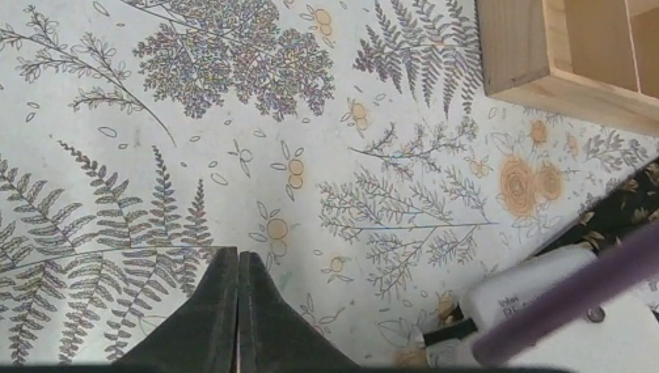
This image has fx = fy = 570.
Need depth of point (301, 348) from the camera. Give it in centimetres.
The camera is 8.4 cm from point (301, 348).
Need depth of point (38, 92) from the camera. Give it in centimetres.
22.8 cm, roughly.
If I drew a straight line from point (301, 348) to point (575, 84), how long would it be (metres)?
The distance is about 0.377 m.
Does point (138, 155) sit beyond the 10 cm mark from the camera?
yes
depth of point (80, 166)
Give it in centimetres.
It's 23.4 cm away.
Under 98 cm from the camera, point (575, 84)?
yes
